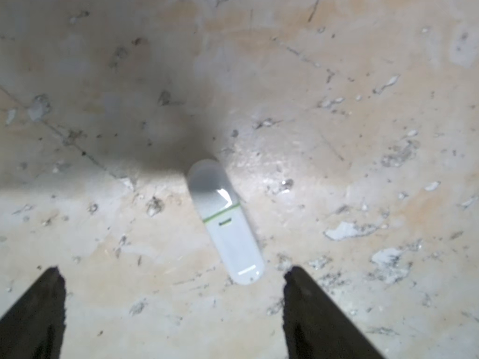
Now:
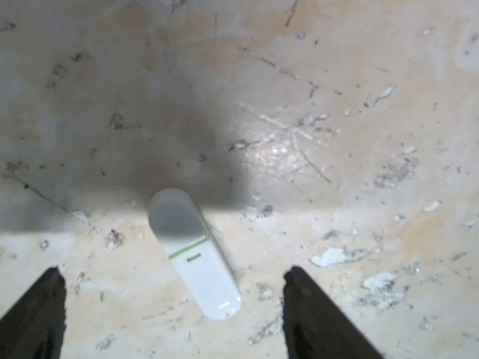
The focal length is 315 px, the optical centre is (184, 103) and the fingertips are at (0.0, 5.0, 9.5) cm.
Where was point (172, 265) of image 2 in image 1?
[206, 229]
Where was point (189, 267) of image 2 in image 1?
[220, 231]
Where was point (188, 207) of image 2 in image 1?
[220, 178]
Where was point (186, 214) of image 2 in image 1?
[218, 184]
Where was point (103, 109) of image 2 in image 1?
[154, 87]
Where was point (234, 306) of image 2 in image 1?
[259, 270]
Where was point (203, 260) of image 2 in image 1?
[232, 225]
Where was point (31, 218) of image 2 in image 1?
[85, 183]
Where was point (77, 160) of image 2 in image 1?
[129, 132]
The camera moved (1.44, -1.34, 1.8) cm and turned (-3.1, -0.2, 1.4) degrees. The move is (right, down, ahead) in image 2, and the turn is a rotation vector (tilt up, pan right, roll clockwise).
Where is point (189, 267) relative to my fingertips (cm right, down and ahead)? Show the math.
Match in image 1: (220, 231)
Lens distortion: small
Without the rotation = (220, 231) rotated by (3.1, 0.2, -1.4) degrees = (223, 211)
Parallax in y = 211 - 267 = -56 px
Pixels from centre = 211 - 103 = 108 px
Depth = (focal length * move down - pixels from centre * move ahead) / parallax = (315 * (-1.34) - 108 * 1.8) / (-56) = (-422.1 - 194.4) / (-56) = -616.5 / (-56) = 11.0 cm
Right of the camera ~ 0.2 cm
Down from the camera ~ 5.4 cm
From the fingertips = (right, down, depth) - fingertips = (0.2, 5.4, 11.0) - (0.0, 5.0, 9.5) = (0.2, 0.4, 1.5) cm
Between the fingers? maybe
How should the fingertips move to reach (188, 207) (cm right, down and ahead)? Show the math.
Match in image 1: (220, 178)
Lens distortion: small
Without the rotation = (220, 178) rotated by (3.1, 0.2, -1.4) degrees = (222, 159)
Parallax in y = 159 - 207 = -48 px
Pixels from centre = 159 - 103 = 56 px
Depth = (focal length * move down - pixels from centre * move ahead) / parallax = (315 * (-1.34) - 56 * 1.8) / (-48) = (-422.1 - 100.8) / (-48) = -522.9 / (-48) = 10.9 cm
Right of the camera ~ 0.1 cm
Down from the camera ~ 3.4 cm
From the fingertips = (right, down, depth) - fingertips = (0.1, 3.4, 10.9) - (0.0, 5.0, 9.5) = (0.1, -1.6, 1.4) cm
Between the fingers? no
